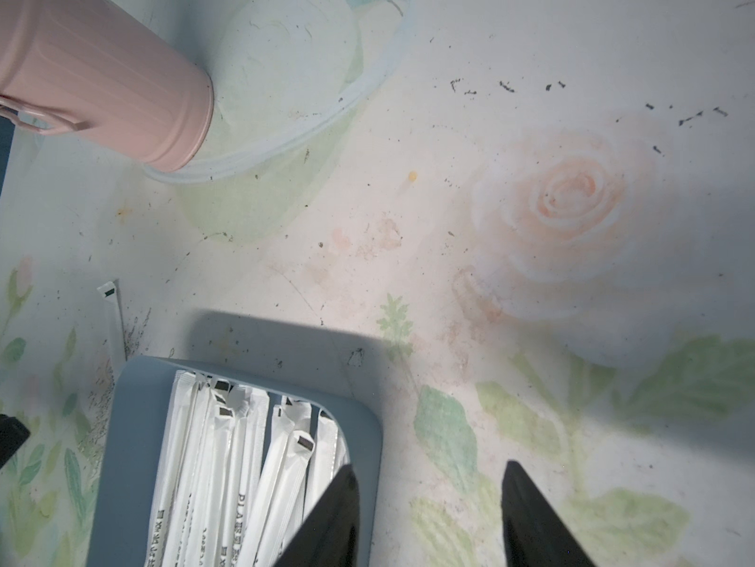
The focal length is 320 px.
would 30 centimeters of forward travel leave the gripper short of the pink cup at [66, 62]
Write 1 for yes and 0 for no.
0
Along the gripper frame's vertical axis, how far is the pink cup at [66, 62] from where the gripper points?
11.9 centimeters up
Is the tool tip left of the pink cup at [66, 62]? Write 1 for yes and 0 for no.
0
